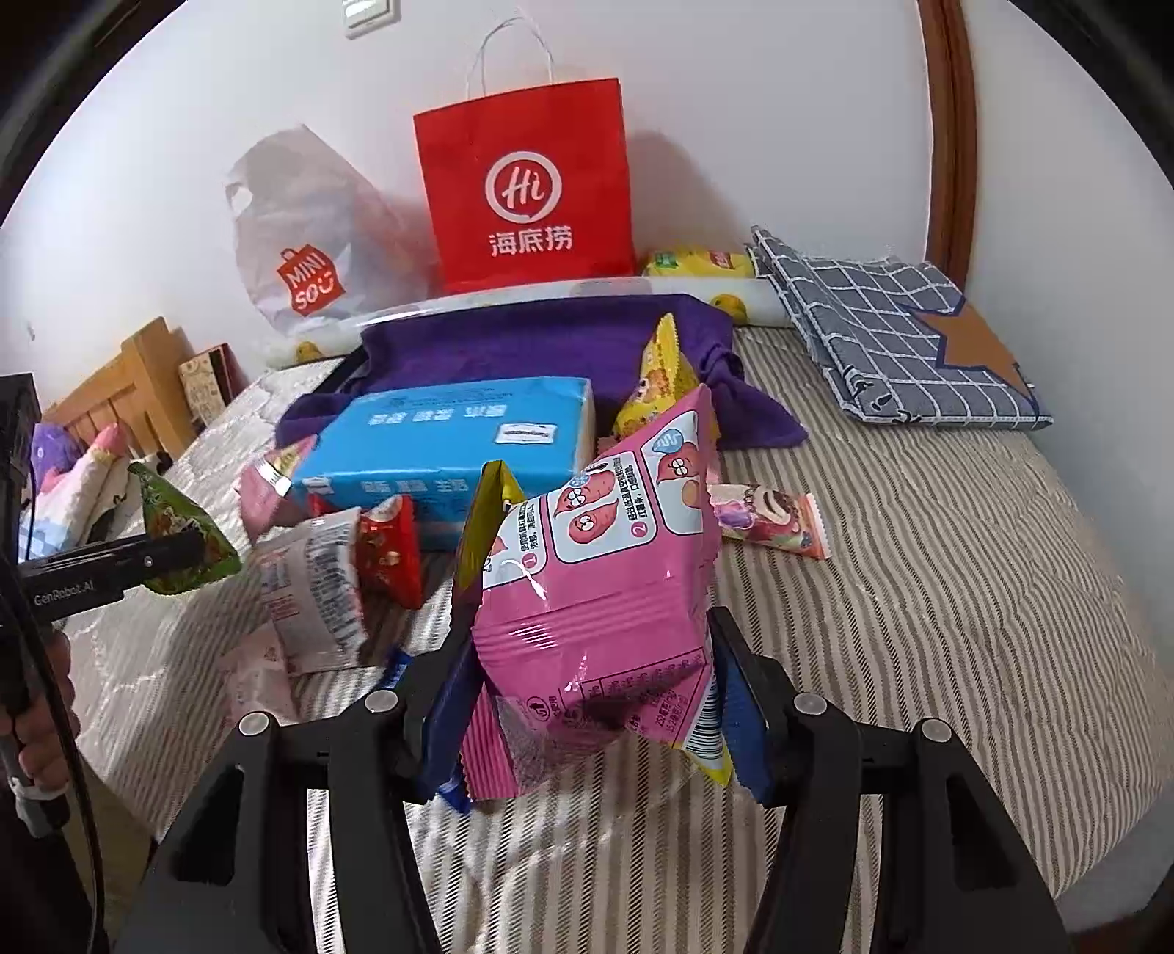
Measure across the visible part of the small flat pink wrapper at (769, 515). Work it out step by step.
Physical size ≈ 2.7 cm
Opposite edges: (764, 546), (775, 490)
Size in the image = √((775 − 764)² + (546 − 490)²) = 57 px
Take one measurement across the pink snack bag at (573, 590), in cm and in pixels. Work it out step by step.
Physical size ≈ 5.0 cm
Opposite edges: (483, 585), (710, 600)
Size in the image = √((710 − 483)² + (600 − 585)²) = 227 px
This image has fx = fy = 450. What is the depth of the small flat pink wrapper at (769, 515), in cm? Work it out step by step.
Distance = focal length × physical size ÷ size in the image = 450 × 2.7 ÷ 57 = 21.3 cm
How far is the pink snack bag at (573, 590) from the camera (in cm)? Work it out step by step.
Distance = focal length × physical size ÷ size in the image = 450 × 5.0 ÷ 227 = 9.9 cm
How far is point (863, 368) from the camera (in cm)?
28.7
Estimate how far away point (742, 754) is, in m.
0.074
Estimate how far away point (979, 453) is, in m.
0.256
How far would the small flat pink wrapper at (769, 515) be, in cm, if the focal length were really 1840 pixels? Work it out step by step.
Distance = focal length × physical size ÷ size in the image = 1840 × 2.7 ÷ 57 = 87.2 cm
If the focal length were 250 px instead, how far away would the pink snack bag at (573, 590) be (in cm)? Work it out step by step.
Distance = focal length × physical size ÷ size in the image = 250 × 5.0 ÷ 227 = 5.5 cm
